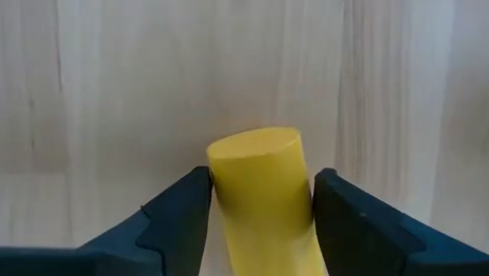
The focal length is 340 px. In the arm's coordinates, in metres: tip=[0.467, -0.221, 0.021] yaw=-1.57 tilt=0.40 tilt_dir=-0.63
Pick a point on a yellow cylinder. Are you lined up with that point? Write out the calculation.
Yellow cylinder: at (258, 162)
Where the gripper would land: (260, 184)
Offset right in the picture ≈ -0.006 m
Offset up in the picture ≈ 0.009 m
Picture right, in the arm's axes = (cos(yaw), sin(yaw)) = (cos(-1.57), sin(-1.57)) = (0.001, -1.000)
Picture up, in the arm's axes = (-sin(yaw), cos(yaw)) = (1.000, 0.001)
Move = offset right × picture right + offset up × picture up = -0.006 × (0.001, -1.000) + 0.009 × (1.000, 0.001) = (0.009, 0.006) m
Target = tip + move = (0.467, -0.221) + (0.009, 0.006) = (0.476, -0.215) m
Distance to move = √(0.009² + 0.006²) = 0.011 m
Lined up (within 0.02 m)? 0.011 < 0.02, so yes
